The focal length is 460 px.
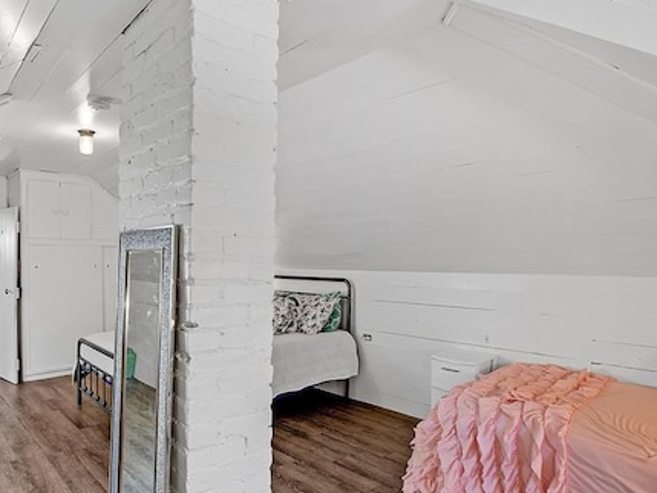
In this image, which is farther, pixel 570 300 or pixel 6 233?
pixel 6 233

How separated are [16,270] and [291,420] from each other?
3439mm

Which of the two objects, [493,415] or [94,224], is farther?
[94,224]

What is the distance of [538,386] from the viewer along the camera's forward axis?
286 centimetres

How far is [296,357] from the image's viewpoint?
12.8 feet

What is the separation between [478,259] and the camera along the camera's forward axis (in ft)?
11.9

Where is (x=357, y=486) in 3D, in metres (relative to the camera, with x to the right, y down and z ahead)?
(0.17, 1.46, 2.77)

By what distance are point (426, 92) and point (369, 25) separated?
0.56 metres

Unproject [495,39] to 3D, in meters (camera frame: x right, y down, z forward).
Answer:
(0.67, -0.85, 2.05)

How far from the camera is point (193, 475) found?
5.11 ft

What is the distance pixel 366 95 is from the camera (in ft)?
8.82

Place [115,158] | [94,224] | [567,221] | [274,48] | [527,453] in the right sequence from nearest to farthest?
1. [274,48]
2. [527,453]
3. [567,221]
4. [115,158]
5. [94,224]

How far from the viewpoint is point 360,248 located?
4.20 meters

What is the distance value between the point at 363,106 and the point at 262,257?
1.35m

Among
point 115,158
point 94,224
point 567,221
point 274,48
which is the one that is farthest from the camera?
point 94,224

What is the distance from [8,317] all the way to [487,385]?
4879 mm

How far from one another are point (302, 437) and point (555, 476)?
71.2 inches

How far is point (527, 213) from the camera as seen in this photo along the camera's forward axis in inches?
119

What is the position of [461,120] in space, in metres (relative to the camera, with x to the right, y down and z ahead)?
(0.69, -0.66, 2.58)

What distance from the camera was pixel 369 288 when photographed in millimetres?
4512

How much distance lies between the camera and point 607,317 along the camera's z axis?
3251 millimetres

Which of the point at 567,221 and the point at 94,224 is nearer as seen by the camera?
the point at 567,221

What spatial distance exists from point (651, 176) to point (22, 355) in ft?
18.5
